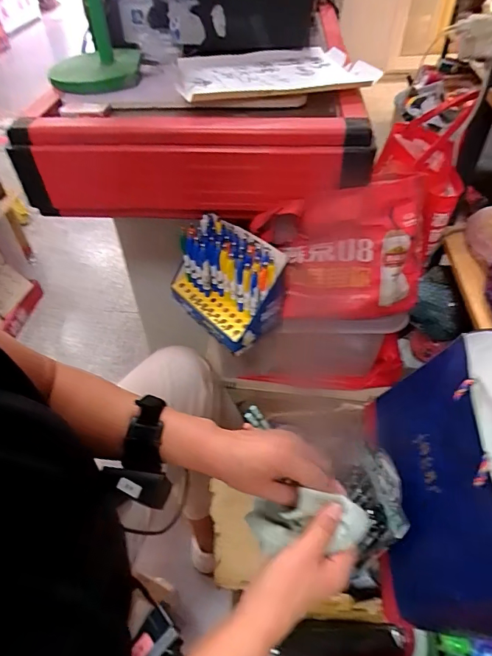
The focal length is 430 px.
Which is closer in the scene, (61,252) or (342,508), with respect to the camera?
(342,508)

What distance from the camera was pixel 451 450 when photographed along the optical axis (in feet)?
1.578

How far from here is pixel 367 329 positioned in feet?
2.371

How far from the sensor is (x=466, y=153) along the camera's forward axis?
0.835 meters

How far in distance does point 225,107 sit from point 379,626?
32.11 inches

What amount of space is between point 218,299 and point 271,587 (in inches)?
16.84

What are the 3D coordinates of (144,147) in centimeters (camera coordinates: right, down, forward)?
(-14.0, -25.0, 58.9)

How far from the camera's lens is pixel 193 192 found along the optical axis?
638 millimetres

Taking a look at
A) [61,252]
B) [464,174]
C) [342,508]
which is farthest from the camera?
[61,252]

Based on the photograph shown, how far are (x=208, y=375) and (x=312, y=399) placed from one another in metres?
0.224

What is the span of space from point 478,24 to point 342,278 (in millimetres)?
416

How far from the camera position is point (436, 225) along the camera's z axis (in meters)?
0.845

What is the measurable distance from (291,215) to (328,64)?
0.311 m

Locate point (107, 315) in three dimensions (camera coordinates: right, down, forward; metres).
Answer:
(-0.451, -0.042, 1.390)

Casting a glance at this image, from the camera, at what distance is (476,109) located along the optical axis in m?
0.738

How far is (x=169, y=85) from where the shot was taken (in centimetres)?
65.5

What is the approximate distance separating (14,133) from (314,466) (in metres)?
0.575

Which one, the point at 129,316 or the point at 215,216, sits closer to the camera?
the point at 215,216

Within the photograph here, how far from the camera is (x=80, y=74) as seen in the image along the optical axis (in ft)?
2.226

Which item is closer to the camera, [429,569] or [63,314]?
[429,569]

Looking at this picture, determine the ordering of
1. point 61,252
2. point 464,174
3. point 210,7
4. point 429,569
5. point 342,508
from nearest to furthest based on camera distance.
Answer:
point 342,508 → point 429,569 → point 210,7 → point 464,174 → point 61,252

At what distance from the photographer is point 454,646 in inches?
22.85

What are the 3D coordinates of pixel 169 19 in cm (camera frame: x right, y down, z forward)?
(-12.9, -52.2, 72.1)
